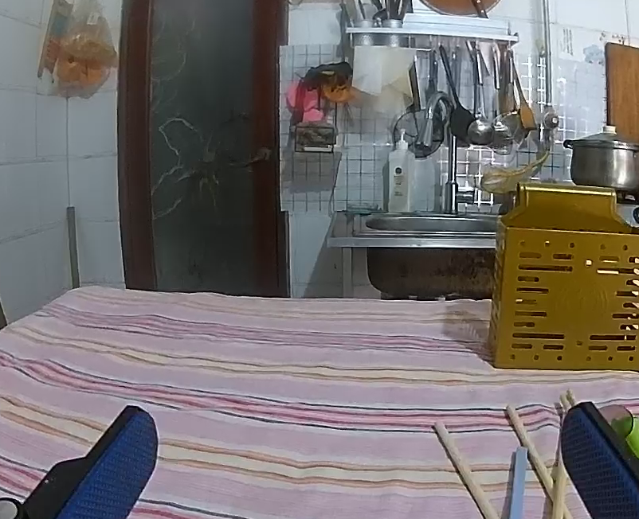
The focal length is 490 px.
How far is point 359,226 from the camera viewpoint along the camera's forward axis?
133.5cm

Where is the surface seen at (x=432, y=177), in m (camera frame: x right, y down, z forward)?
(0.375, -0.275, 1.606)

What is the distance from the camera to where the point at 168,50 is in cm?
167.7

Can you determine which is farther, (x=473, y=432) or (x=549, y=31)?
(x=549, y=31)

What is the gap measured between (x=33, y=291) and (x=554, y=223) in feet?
5.50

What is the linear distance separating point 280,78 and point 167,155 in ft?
1.66

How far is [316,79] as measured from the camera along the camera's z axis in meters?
1.56

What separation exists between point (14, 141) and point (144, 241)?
642mm

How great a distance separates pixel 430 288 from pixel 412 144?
1.855ft

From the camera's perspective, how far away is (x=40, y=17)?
1.44 metres

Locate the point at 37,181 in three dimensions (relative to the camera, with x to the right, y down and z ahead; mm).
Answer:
(-1029, -286, 1571)

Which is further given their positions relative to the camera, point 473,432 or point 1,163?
point 1,163

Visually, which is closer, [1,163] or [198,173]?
[1,163]

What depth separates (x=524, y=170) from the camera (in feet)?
5.26

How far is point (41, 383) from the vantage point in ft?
1.19

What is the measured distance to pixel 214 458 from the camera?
28.8 centimetres

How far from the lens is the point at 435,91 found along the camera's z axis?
5.096 ft

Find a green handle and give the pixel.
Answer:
[636, 443]
